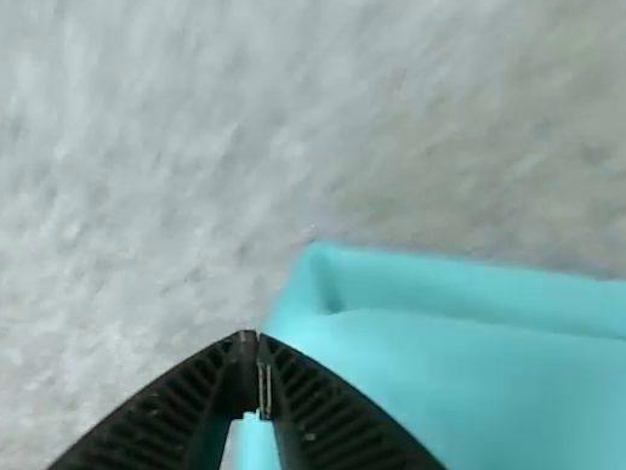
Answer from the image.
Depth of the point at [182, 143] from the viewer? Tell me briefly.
I'd say 16.9 cm.
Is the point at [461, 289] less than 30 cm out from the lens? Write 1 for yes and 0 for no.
1
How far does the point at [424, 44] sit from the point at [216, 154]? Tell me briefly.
7.2 cm or so.
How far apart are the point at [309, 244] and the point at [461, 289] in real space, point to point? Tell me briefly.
Best guess: 4.9 cm.
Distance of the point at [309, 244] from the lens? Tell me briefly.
That's 17.8 cm.
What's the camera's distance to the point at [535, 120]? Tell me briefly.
17.8 cm.
